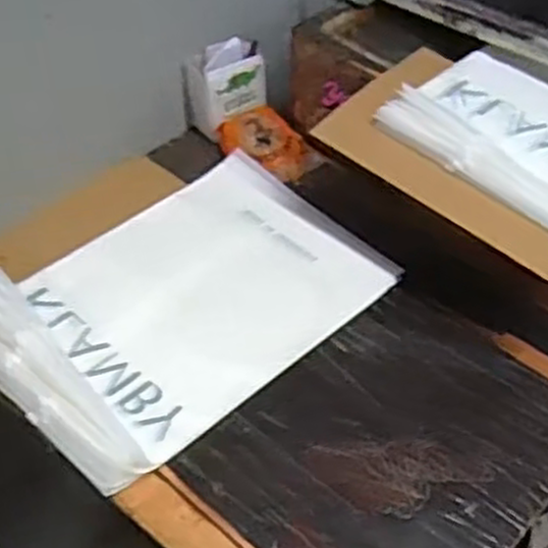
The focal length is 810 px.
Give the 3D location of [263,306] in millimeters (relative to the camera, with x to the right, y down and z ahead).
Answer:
(-12, 39, 961)

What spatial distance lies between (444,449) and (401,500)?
74 millimetres

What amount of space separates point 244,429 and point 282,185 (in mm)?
388

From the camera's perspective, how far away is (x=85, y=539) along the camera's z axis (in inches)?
55.42

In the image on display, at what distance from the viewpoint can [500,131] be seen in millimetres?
923

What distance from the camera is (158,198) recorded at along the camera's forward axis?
43.57 inches

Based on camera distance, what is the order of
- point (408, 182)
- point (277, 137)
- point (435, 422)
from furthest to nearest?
point (277, 137)
point (408, 182)
point (435, 422)

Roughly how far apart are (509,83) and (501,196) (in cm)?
20.2

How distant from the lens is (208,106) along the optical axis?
3.794 ft

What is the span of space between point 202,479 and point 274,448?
0.261ft

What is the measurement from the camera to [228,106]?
1.155 metres

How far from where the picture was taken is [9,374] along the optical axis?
86.0 centimetres

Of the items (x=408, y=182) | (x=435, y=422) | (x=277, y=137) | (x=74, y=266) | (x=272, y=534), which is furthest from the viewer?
(x=277, y=137)

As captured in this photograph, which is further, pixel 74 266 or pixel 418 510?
pixel 74 266

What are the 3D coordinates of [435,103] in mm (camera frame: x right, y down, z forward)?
(185, -194, 929)

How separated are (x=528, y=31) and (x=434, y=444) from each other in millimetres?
523

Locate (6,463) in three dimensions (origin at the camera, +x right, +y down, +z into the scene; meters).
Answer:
(-0.433, 0.312, 1.346)

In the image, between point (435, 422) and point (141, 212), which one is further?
point (141, 212)

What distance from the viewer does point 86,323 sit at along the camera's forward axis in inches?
37.20

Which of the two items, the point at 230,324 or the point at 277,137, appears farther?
the point at 277,137

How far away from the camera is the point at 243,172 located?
3.669 feet

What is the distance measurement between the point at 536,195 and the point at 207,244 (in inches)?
16.37

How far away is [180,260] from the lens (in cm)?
102.7
